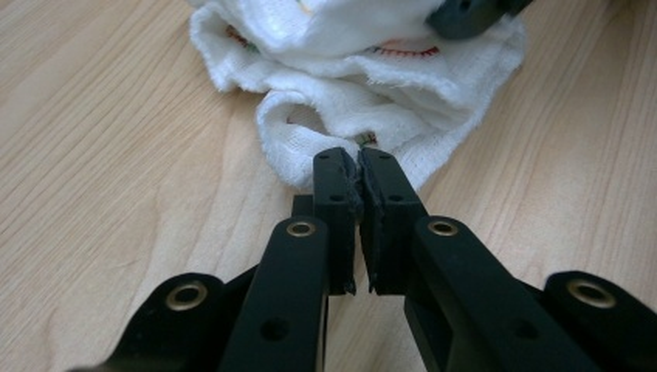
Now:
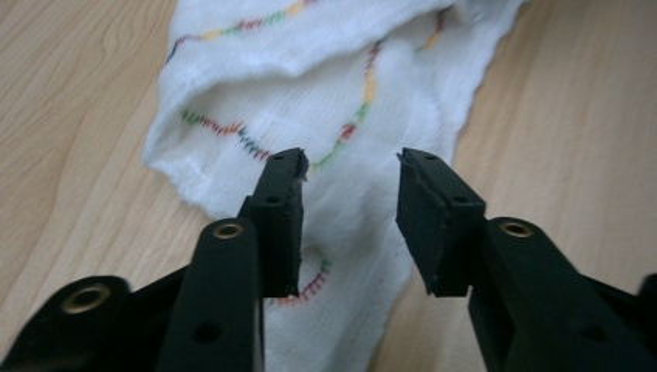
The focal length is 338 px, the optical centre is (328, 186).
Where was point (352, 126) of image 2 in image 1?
moved
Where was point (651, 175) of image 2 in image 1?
out of view
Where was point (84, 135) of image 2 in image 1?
[242, 109]
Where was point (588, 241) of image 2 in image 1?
out of view
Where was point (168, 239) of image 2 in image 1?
hidden
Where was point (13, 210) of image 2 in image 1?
[178, 180]
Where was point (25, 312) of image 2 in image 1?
hidden
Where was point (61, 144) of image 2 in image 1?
[219, 117]
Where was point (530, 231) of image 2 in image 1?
on the gripper
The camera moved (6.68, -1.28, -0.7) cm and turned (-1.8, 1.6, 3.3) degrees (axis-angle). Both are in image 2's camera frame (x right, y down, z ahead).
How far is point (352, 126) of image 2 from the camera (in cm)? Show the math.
Match in image 1: it moved, so can't triangulate
Depth ≈ 13.3 cm
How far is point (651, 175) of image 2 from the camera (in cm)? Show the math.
Match in image 1: out of view, so can't triangulate
Depth ≈ 13.1 cm
